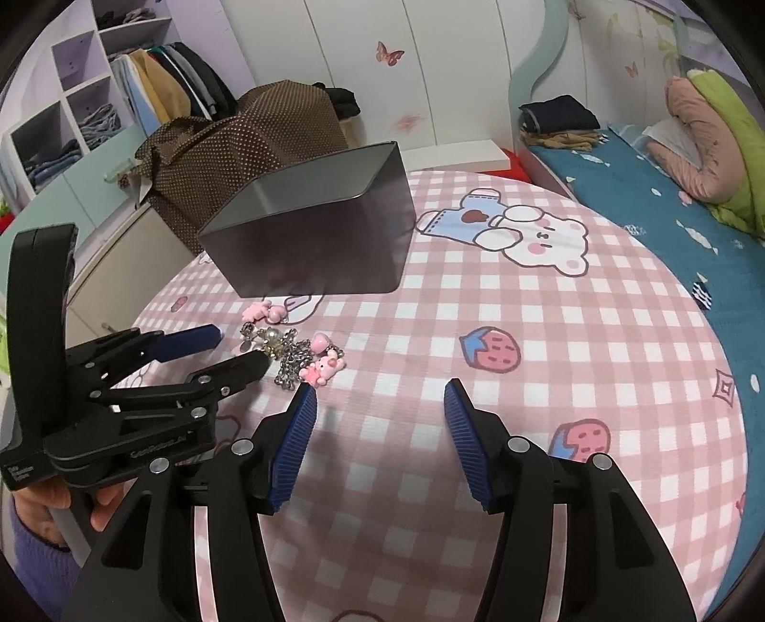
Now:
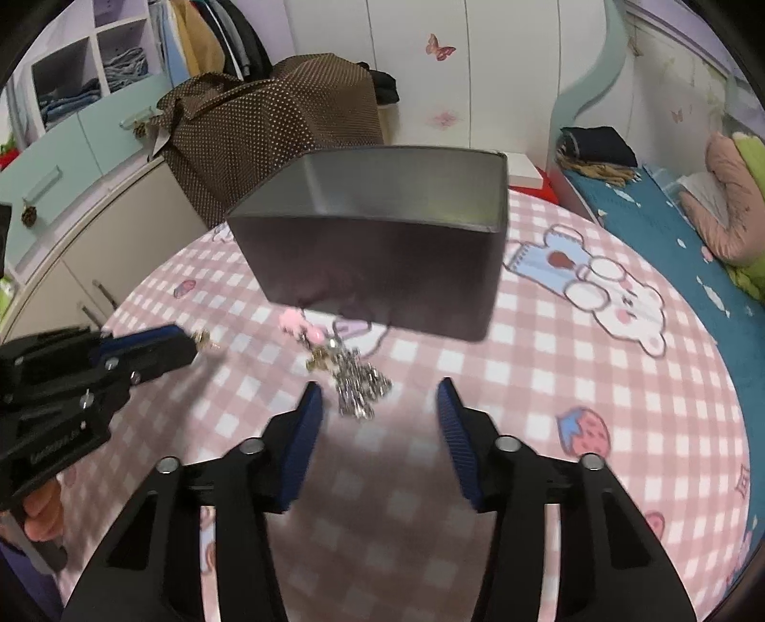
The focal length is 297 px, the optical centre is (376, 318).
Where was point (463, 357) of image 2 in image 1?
[378, 304]
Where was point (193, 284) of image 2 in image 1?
[185, 299]
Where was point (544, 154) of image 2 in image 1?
[510, 136]
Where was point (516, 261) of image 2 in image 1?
[431, 225]
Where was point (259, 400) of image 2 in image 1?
hidden
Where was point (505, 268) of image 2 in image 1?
[419, 233]
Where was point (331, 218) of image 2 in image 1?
[259, 219]
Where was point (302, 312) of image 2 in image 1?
[264, 299]
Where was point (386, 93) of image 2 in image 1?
[346, 107]
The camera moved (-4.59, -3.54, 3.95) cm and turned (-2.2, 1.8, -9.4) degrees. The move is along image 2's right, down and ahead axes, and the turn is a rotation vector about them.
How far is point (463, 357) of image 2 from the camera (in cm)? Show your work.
Match in image 1: (378, 304)
Lens distortion: small
Corrected for the turn = (378, 304) rotated by (2.2, -1.8, 9.4) degrees = (372, 292)
Shift in x = 372 - 463 = -91 px
Pixels from centre = 372 - 376 = -4 px
Depth = (focal length * move right - pixels from centre * move ahead) / shift = (297 * (-4.59) - (-4) * 3.95) / (-91) = (-1363.23 - (-15.8)) / (-91) = -1347.43 / (-91) = 14.8 cm
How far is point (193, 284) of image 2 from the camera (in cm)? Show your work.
Match in image 1: (185, 299)
Lens distortion: too large to triangulate
Estimated depth ~ 22.3 cm
